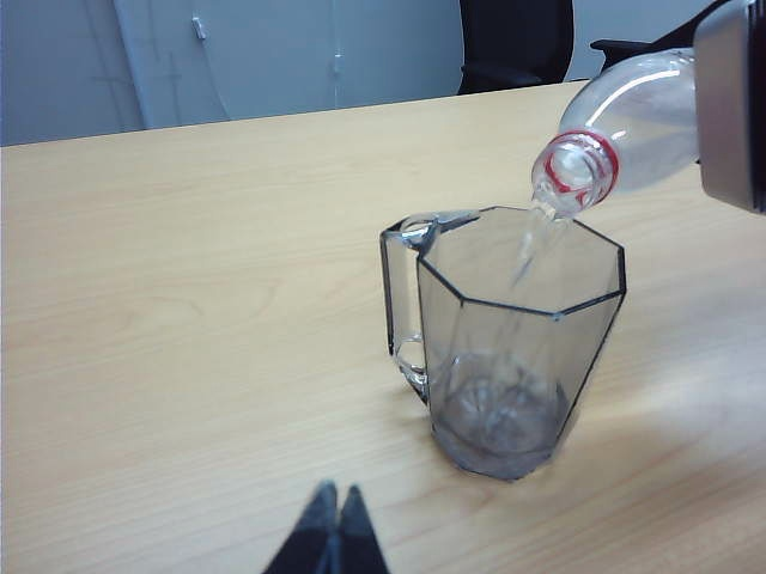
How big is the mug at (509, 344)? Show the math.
Physical size: about 12.1 cm
Endpoints: (499, 206), (519, 476)
Size in the image = sqrt((519 - 499)^2 + (476 - 206)^2) = 271 px
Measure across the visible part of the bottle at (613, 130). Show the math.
Physical size: about 5.1 cm
Endpoints: (593, 80), (638, 188)
Size in the image = sqrt((638 - 593)^2 + (188 - 80)^2) = 117 px
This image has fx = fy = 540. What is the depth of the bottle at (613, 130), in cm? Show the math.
Distance from the camera = focal length * physical size / size in the image = 540 * 5.1 / 117 = 23.5 cm
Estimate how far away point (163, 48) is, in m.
1.62
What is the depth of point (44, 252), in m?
0.42
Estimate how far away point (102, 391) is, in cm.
29.6
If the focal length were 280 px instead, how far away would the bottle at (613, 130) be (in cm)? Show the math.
Distance from the camera = focal length * physical size / size in the image = 280 * 5.1 / 117 = 12.2 cm
